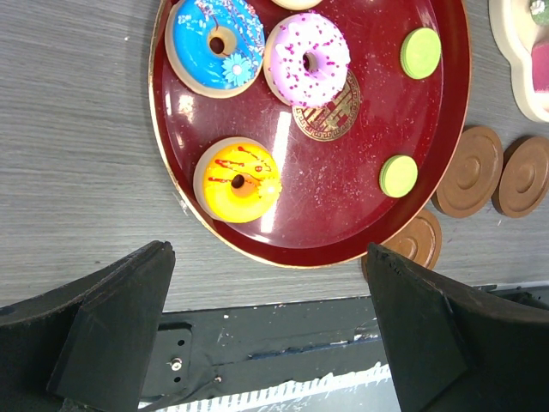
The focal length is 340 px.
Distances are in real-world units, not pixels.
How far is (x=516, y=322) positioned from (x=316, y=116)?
10.16 inches

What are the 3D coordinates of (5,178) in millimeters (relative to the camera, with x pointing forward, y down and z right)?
(223, -19, -181)

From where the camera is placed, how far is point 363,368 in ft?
1.395

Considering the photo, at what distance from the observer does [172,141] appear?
25.4 cm

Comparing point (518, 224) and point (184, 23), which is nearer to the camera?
point (184, 23)

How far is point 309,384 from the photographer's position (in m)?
0.395

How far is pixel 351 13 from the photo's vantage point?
283 mm

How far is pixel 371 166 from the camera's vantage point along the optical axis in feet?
1.106

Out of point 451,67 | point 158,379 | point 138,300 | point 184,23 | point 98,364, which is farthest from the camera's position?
point 451,67

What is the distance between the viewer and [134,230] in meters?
0.267

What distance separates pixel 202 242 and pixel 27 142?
145mm

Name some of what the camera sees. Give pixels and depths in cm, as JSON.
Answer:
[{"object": "gold emblem", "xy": [331, 116], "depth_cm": 30.3}, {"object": "blue donut", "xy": [214, 45], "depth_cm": 23.2}, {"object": "purple donut", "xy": [307, 58], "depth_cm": 26.4}, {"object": "yellow donut", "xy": [238, 180], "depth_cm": 27.3}]

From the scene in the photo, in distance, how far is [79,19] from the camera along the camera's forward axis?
21.5 cm

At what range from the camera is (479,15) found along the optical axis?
343 millimetres

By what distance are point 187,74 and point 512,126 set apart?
399 millimetres

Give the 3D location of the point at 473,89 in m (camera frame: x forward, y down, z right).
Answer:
(0.369, -0.131, 0.220)

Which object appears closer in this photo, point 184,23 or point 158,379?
point 184,23

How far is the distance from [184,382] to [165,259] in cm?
23.7
